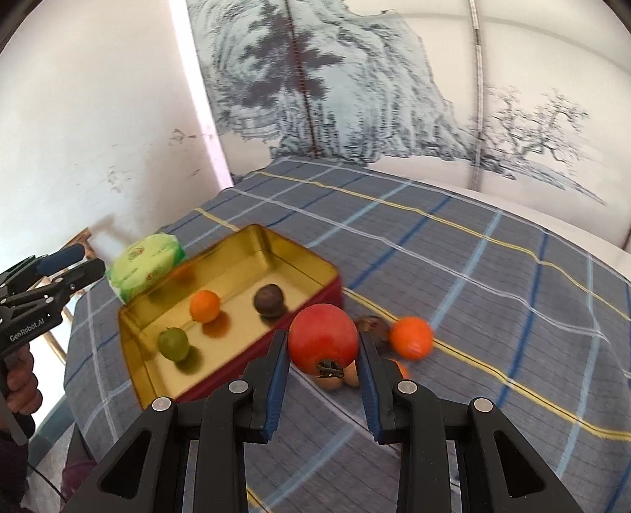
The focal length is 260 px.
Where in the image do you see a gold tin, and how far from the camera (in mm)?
[252, 241], 375 mm

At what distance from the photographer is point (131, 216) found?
869 mm

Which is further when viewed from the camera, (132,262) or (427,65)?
(427,65)

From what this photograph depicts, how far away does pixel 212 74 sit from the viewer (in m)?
0.78

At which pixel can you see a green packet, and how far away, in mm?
[145, 262], 346 mm

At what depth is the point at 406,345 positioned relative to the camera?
20.5 cm

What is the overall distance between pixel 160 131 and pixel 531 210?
1.26m

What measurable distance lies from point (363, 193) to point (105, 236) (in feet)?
3.25

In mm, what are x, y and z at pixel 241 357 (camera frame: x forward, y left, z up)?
(195, 62, -82)

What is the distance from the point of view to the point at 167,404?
0.206 feet

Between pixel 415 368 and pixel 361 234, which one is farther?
pixel 361 234

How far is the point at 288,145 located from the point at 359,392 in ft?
2.70

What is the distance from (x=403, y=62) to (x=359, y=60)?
0.12 m

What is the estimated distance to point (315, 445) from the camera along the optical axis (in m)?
0.17

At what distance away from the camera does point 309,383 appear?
0.22m

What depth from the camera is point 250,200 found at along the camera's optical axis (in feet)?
1.83

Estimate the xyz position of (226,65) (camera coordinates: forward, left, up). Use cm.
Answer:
(72.5, 33.1, 71.2)

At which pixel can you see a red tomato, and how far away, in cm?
(322, 338), 10.1 cm

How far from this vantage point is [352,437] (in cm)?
17.0

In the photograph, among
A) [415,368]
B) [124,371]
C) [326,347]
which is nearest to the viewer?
[326,347]

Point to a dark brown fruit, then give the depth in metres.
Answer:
(268, 299), 0.276 metres

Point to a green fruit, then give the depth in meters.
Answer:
(172, 342), 0.235 meters
